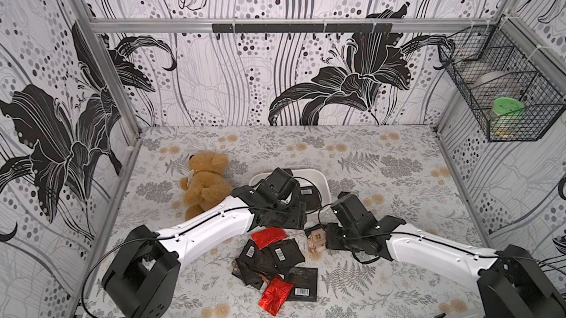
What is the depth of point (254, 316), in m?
0.817
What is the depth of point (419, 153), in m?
1.162
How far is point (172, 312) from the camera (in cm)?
82.6
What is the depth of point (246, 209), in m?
0.591
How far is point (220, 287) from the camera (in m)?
0.865
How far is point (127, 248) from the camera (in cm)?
46.8
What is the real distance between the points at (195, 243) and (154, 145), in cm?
78.4
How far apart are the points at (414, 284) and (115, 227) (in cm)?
88.3
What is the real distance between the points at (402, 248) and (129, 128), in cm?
104.6
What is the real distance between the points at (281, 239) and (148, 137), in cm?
65.1
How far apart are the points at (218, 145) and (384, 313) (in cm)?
75.8
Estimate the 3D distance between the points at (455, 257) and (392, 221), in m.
0.152
